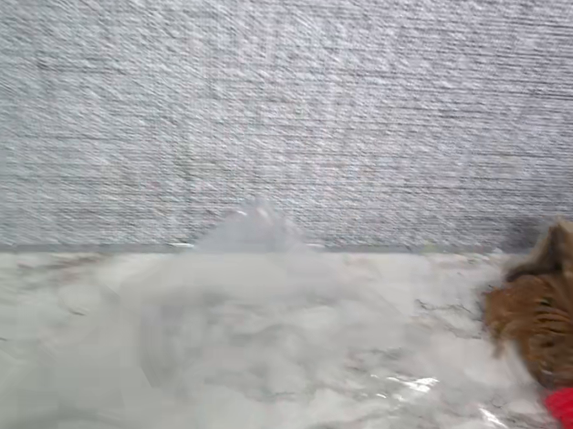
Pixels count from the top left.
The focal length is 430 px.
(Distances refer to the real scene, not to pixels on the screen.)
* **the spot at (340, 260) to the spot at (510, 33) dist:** 0.260 m
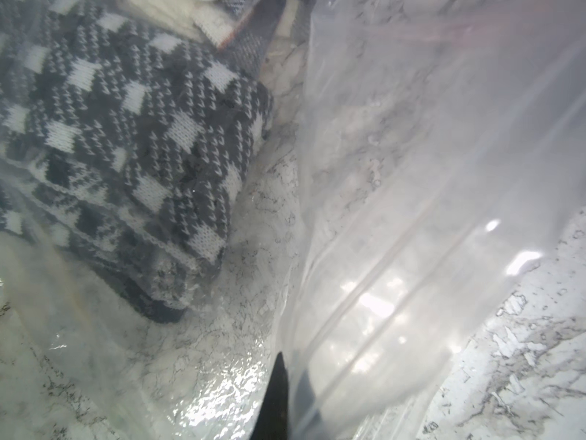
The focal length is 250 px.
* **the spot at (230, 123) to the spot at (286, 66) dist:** 0.072 m
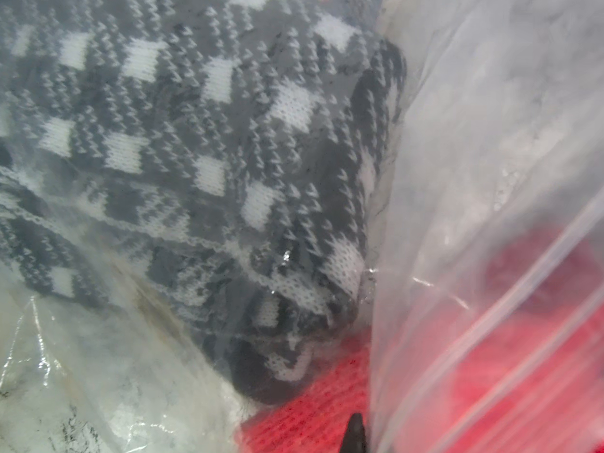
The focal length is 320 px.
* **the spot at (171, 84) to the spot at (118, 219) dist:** 0.061 m
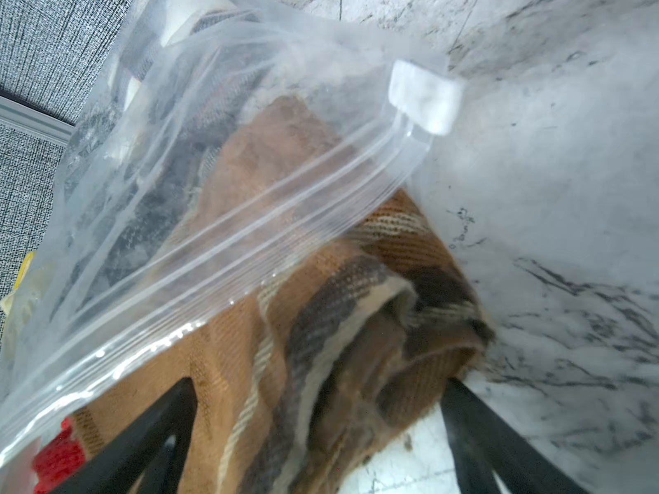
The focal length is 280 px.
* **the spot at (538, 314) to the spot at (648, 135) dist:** 0.065 m
